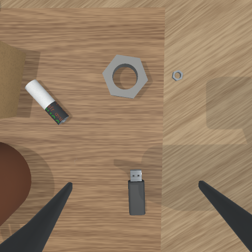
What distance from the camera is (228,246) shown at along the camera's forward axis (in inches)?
10.21

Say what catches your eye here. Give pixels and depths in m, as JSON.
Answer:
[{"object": "battery", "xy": [46, 102], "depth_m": 0.224}, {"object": "plug", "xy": [136, 193], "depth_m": 0.241}, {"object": "nut", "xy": [129, 64], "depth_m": 0.215}]

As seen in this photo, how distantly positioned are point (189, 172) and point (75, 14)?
0.205 m

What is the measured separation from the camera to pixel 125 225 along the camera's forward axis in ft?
0.834

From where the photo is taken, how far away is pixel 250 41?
0.236m

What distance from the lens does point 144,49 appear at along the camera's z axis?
0.768 ft

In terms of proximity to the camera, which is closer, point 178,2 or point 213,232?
point 178,2

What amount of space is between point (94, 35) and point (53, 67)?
0.054 meters

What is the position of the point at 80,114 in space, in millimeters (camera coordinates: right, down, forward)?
(-49, -13, 240)

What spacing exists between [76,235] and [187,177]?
0.140 meters

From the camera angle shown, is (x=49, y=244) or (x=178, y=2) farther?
(x=49, y=244)

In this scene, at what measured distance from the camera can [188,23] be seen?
0.233 metres

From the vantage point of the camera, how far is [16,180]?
213mm

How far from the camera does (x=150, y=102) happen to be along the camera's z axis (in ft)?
0.788

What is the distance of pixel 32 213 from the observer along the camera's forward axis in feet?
0.823

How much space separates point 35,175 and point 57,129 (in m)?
0.057

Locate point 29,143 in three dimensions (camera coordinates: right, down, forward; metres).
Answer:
(-0.105, 0.018, 0.242)
